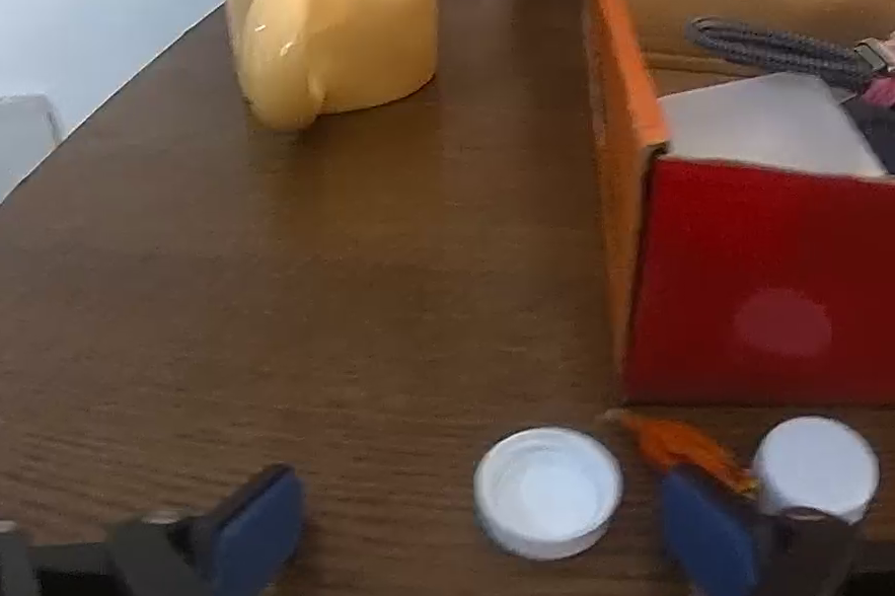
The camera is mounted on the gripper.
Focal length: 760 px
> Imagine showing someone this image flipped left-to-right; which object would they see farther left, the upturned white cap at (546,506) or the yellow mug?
the upturned white cap
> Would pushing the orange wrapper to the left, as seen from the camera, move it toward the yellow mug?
yes
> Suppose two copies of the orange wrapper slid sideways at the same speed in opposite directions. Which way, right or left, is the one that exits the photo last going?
left
